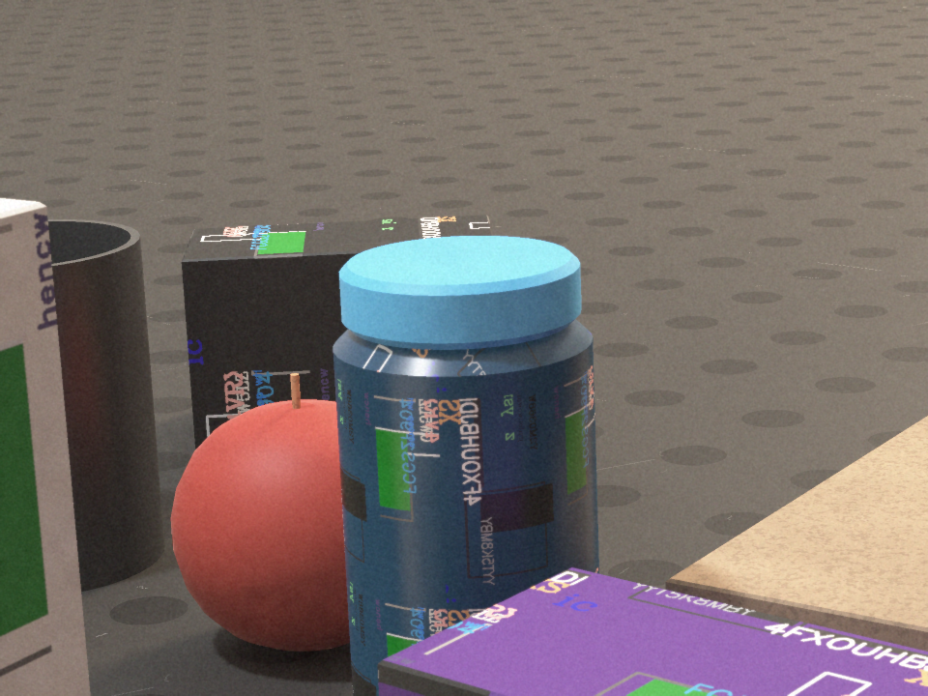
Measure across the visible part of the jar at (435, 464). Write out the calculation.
Real span ≈ 6.0 cm
Opposite edges: (341, 470), (595, 455)
Span in pixels = √((595 − 341)² + (470 − 455)²) = 254 px
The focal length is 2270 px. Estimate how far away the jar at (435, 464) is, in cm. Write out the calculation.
Distance = focal length × real span / span in pixels = 2270 × 6.0 / 254 = 53.6 cm
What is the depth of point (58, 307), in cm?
70.6
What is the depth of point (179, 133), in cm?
163.1
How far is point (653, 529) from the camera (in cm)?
76.5
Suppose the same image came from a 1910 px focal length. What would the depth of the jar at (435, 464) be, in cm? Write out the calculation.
Distance = focal length × real span / span in pixels = 1910 × 6.0 / 254 = 45.1 cm
